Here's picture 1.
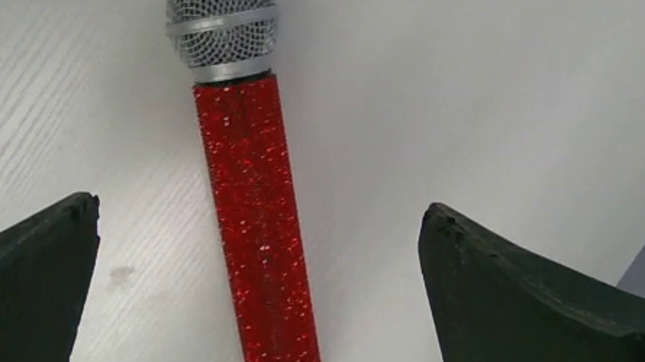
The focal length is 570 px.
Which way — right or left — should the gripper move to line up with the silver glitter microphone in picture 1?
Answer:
left
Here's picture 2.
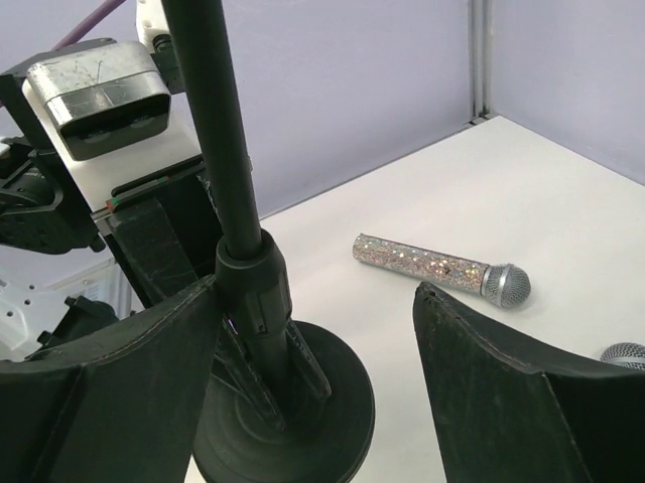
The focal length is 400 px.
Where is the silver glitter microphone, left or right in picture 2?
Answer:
right
